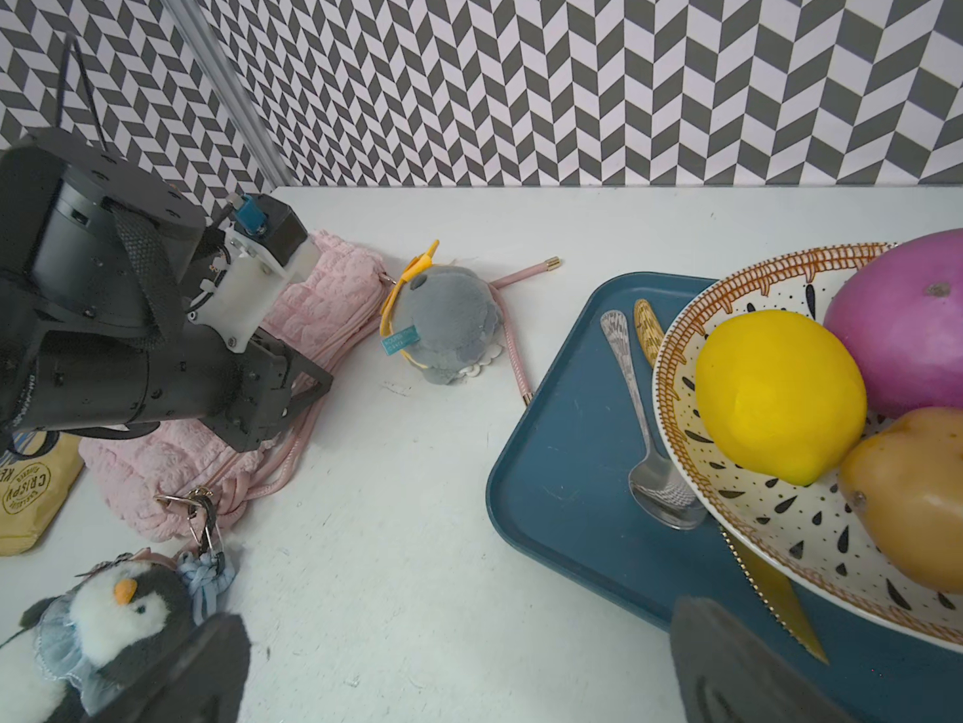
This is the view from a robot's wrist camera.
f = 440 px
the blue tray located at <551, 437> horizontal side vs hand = right
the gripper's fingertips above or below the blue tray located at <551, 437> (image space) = below
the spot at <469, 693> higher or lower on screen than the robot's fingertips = lower
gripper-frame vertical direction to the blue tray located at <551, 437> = down
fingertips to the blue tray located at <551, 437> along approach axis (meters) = 0.171
